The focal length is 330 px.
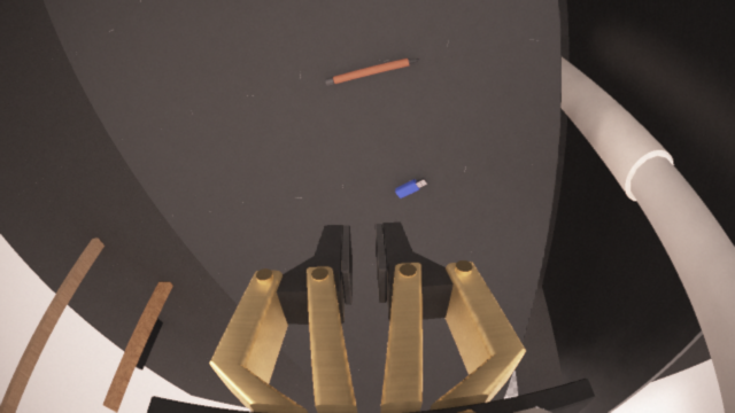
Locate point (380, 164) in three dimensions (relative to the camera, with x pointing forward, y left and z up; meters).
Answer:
(0.413, -0.016, 0.052)

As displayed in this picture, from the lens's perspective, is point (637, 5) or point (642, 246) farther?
point (642, 246)

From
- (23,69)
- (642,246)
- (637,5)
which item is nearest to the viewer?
(637,5)

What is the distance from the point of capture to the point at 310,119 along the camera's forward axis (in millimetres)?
380

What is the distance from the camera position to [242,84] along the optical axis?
35.4cm

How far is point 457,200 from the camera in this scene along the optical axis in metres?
0.438

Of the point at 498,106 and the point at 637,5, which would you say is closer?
the point at 498,106

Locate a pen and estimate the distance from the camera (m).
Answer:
(370,71), 0.326 m

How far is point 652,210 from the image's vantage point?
0.306m

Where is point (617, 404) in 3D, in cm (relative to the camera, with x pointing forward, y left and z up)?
(63.6, -70.4, -55.8)

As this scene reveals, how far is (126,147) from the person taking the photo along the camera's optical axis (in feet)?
1.403

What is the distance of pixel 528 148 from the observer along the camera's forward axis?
37.3cm

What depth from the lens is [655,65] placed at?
1.385ft

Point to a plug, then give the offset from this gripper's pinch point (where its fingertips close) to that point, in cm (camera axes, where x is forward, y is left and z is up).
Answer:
(410, 187), offset (30.8, -5.6, 3.5)

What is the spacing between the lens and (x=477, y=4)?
0.894ft

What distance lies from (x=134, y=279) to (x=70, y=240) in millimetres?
640

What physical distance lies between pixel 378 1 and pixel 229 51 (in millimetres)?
174

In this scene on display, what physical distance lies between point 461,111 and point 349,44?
14.3 centimetres

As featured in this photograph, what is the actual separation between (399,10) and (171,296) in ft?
7.956
